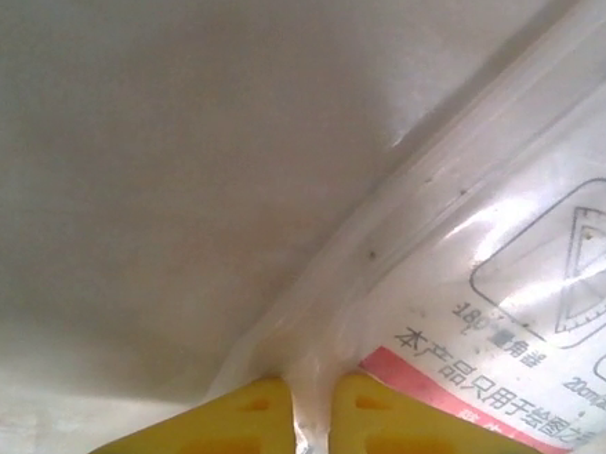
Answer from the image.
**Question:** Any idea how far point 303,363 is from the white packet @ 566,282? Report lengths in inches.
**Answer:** 1.6 inches

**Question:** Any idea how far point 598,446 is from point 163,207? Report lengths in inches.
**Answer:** 5.2 inches

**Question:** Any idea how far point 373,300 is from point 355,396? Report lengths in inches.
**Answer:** 0.6 inches

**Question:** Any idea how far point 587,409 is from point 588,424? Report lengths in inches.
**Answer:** 0.2 inches

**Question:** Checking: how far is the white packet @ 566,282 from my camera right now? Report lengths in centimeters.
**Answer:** 8.0 centimeters

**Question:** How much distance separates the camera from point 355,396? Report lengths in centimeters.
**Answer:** 8.2 centimeters

